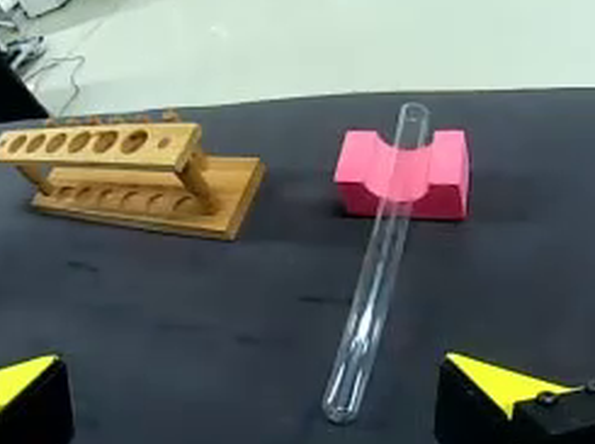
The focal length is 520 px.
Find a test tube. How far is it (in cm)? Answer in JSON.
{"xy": [377, 280], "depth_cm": 29.6}
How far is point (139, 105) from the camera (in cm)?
211.9
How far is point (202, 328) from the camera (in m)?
0.324
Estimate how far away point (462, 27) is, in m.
1.704
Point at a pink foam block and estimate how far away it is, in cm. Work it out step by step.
Location: (431, 178)
Edge pixels: (333, 175), (467, 175)
Span in the image = 467 - 333 = 134 px
Actual span ≈ 8.2 cm
Distance = focal length × actual span / span in the image = 520 × 8.2 / 134 = 31.8 cm
